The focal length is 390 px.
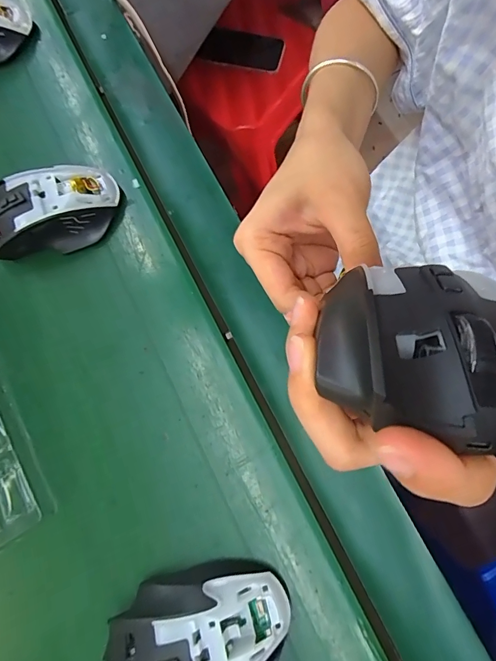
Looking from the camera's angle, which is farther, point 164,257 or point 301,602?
point 164,257

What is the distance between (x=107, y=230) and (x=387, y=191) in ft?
1.01

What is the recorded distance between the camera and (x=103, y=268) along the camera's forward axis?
1.117ft

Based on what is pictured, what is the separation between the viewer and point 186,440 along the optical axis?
0.31 m

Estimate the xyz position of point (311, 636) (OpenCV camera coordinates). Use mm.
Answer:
(45, 201, 270)

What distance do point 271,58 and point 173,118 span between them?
491mm

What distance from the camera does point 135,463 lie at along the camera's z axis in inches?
12.13

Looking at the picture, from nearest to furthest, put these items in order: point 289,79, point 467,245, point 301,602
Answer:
point 301,602 < point 467,245 < point 289,79

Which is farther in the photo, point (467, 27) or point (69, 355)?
point (69, 355)

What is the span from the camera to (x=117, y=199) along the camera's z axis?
34.7 cm

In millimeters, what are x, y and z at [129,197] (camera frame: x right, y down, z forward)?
(-101, -120, 352)

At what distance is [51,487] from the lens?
12.41 inches

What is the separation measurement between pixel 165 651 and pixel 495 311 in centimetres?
26.6

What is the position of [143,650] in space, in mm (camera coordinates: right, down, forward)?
(-59, 188, 255)

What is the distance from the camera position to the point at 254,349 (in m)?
0.30

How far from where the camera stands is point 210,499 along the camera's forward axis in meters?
0.29

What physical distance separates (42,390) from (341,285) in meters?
0.27

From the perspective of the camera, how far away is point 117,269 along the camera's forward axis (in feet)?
1.11

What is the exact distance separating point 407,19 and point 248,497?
0.37m

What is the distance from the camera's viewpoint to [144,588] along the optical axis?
0.28m

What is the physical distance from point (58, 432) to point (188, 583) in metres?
0.14

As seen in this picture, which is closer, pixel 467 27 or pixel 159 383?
pixel 467 27

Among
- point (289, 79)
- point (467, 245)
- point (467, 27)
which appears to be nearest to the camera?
point (467, 27)
